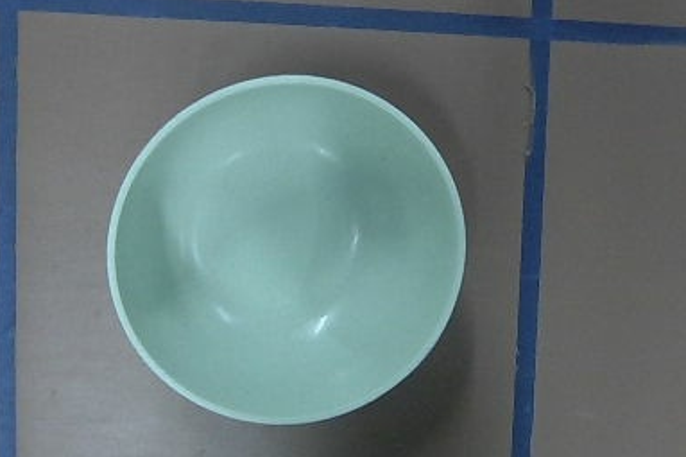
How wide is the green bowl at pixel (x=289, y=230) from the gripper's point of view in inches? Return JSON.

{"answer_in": 5.8}

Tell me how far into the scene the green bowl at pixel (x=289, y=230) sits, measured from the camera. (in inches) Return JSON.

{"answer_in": 15.5}

